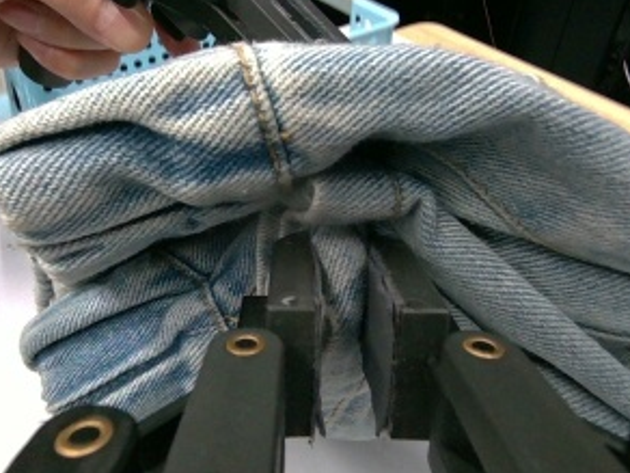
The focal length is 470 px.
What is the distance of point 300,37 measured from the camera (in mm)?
143

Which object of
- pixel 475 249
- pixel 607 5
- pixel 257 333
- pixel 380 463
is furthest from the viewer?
pixel 607 5

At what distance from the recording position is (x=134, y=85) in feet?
0.231

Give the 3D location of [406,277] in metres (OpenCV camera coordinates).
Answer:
(0.016, 0.007, 0.083)

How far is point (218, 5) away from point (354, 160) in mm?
84

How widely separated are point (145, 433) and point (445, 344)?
0.143 feet

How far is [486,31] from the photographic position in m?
1.460

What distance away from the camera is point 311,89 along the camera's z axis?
0.072m

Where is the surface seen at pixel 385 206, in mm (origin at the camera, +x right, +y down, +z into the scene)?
(13, -6, 89)

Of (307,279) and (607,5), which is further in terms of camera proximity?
(607,5)

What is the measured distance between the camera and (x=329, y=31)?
0.157m

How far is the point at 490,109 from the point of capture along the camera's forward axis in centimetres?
7.3

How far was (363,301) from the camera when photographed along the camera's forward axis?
0.096 meters

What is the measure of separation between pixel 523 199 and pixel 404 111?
2.8 centimetres

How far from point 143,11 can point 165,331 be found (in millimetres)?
112

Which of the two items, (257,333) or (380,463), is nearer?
(257,333)

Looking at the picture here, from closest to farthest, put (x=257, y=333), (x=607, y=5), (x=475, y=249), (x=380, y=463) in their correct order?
(x=257, y=333) → (x=475, y=249) → (x=380, y=463) → (x=607, y=5)

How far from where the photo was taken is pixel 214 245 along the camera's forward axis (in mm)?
98

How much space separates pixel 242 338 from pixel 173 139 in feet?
0.107

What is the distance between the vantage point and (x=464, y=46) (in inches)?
22.19

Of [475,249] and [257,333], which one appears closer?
[257,333]

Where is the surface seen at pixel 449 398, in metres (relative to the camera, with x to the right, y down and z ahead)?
(0.018, 0.022, 0.065)
